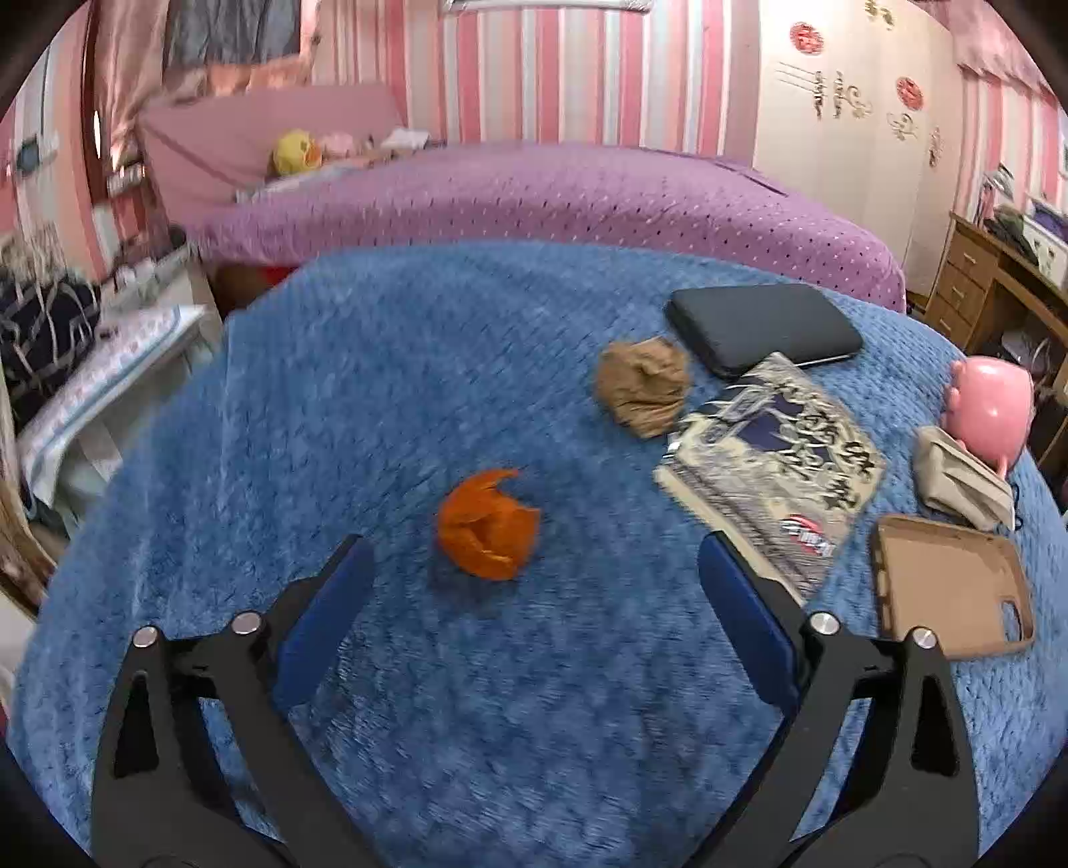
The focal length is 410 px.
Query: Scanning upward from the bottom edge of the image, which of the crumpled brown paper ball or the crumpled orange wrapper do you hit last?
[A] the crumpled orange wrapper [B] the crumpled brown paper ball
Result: B
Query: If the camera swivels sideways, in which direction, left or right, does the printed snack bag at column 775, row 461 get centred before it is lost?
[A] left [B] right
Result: B
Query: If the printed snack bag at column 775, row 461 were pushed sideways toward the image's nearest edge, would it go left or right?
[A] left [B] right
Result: B
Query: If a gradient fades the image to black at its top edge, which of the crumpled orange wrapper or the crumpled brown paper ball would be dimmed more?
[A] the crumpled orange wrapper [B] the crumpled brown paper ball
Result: B
